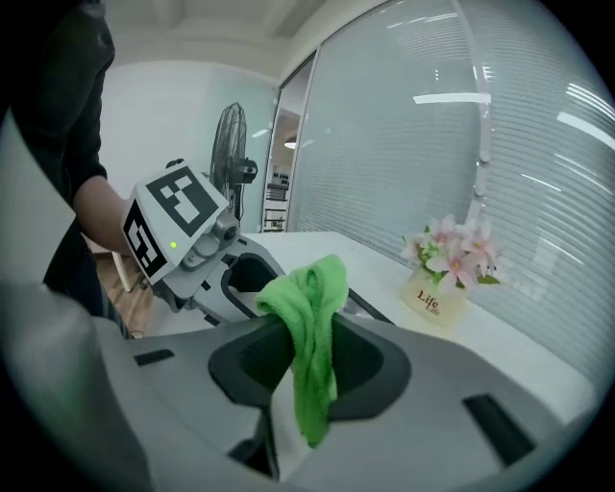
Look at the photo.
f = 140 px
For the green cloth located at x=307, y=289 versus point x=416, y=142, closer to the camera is the green cloth located at x=307, y=289.
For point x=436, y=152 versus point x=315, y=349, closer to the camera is point x=315, y=349.
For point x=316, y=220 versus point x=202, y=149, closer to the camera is point x=316, y=220.
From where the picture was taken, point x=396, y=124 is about 16 in away.
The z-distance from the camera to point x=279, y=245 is 16 in.
